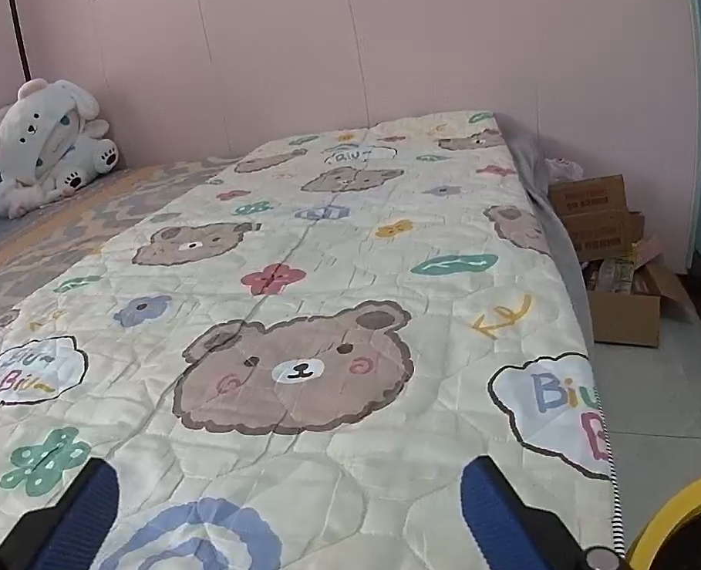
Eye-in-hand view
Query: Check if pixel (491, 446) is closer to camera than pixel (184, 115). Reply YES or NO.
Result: YES.
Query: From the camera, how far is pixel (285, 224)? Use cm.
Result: 82.3
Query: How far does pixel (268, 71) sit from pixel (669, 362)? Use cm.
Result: 170.7
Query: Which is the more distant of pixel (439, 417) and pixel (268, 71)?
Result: pixel (268, 71)
